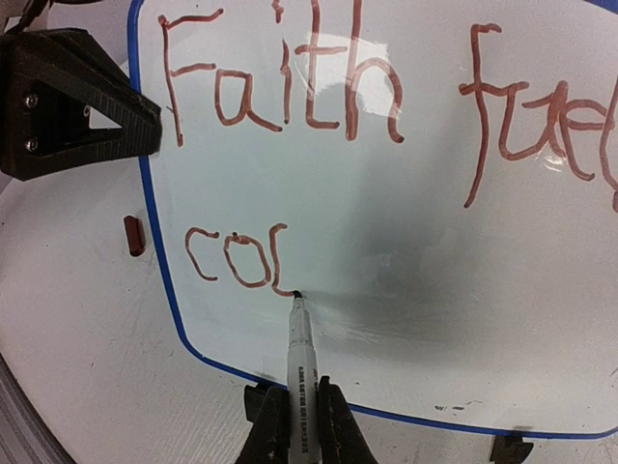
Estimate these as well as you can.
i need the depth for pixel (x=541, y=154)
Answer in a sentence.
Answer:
From the viewpoint of this photo, pixel (x=541, y=154) is 8.3 centimetres away.
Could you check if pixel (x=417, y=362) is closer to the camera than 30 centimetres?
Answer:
yes
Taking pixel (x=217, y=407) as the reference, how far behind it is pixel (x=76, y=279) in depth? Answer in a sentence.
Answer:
The extra depth of pixel (x=76, y=279) over pixel (x=217, y=407) is 7.0 centimetres.
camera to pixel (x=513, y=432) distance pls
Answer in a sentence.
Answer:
The camera sees pixel (x=513, y=432) at a depth of 14.2 centimetres.
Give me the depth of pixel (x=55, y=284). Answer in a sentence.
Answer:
In this image, the depth of pixel (x=55, y=284) is roughly 27.4 centimetres.
